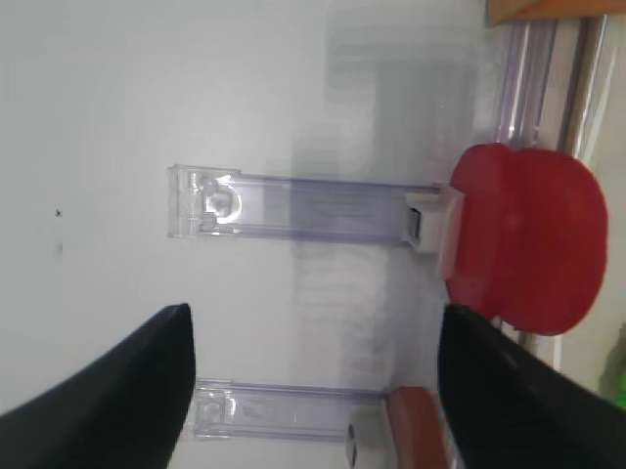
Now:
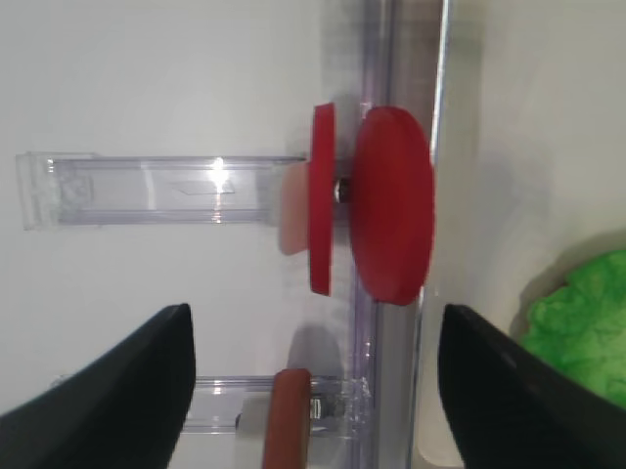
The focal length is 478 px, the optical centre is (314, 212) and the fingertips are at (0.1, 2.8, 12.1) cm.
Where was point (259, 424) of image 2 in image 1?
[376, 437]
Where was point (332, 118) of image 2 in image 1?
[506, 158]
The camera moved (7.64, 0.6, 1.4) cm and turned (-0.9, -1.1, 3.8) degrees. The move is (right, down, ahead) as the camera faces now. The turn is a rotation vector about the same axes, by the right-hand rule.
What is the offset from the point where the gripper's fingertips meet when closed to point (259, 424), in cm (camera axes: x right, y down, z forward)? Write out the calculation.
In image 1: (376, 437)
Lens distortion: small
Corrected for the turn = (376, 437) rotated by (0.9, 1.1, -3.8) degrees = (399, 424)
Parallax in x = 399 - 259 = 140 px
Pixels from centre = 399 - 314 = 85 px
Depth = (focal length × move right - pixels from centre × move ahead) / parallax = (478 × 7.64 - 85 × 1.4) / 140 = (3651.92 - 119) / 140 = 3532.92 / 140 = 25.2 cm
Right of the camera = (x - centre x) × depth / focal length = (259 - 314) × 25.2 / 478 = -2.9 cm
Down from the camera = (y - centre y) × depth / focal length = (424 - 212) × 25.2 / 478 = 11.2 cm
Offset = (right, down, depth) - fingertips = (-2.9, 11.2, 25.2) - (0.1, 2.8, 12.1) = (-3.0, 8.4, 13.1) cm
Between the fingers? no
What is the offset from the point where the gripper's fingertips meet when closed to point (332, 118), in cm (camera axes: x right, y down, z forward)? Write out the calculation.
In image 1: (506, 158)
Lens distortion: small
Corrected for the turn = (506, 158) rotated by (0.9, 1.1, -3.8) degrees = (513, 137)
Parallax in x = 513 - 332 = 181 px
Pixels from centre = 513 - 314 = 199 px
Depth = (focal length × move right - pixels from centre × move ahead) / parallax = (478 × 7.64 - 199 × 1.4) / 181 = (3651.92 - 278.6) / 181 = 3373.32 / 181 = 18.6 cm
Right of the camera = (x - centre x) × depth / focal length = (332 - 314) × 18.6 / 478 = 0.7 cm
Down from the camera = (y - centre y) × depth / focal length = (118 - 212) × 18.6 / 478 = -3.7 cm
Offset = (right, down, depth) - fingertips = (0.7, -3.7, 18.6) - (0.1, 2.8, 12.1) = (0.6, -6.5, 6.5) cm
Between the fingers? no
